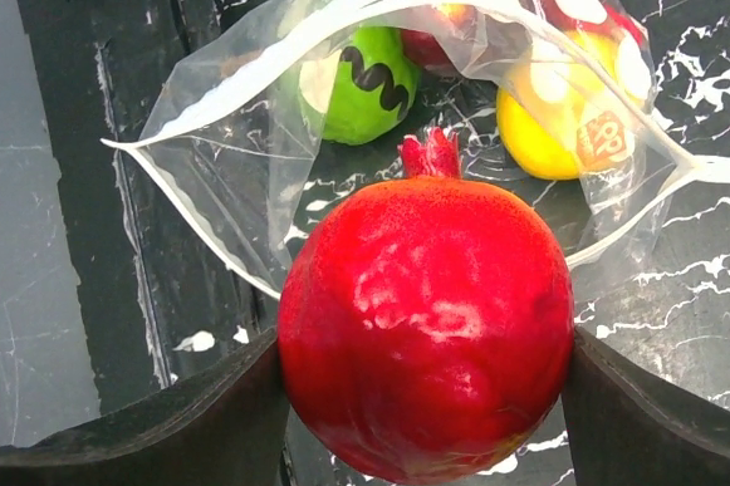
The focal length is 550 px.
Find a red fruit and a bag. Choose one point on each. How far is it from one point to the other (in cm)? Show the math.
Red fruit: at (427, 308), depth: about 10.5 cm
Bag: at (542, 42), depth: about 21.0 cm
Offset in the image plane: about 10.4 cm
Depth offset = 21.0 - 10.5 = 10.5 cm
Straight-line distance = sqrt(offset in the image plane^2 + depth offset^2) = sqrt(10.4^2 + 10.5^2) = 14.8 cm
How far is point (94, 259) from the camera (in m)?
0.380
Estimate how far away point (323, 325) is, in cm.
11.0
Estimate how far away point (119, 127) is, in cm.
39.0
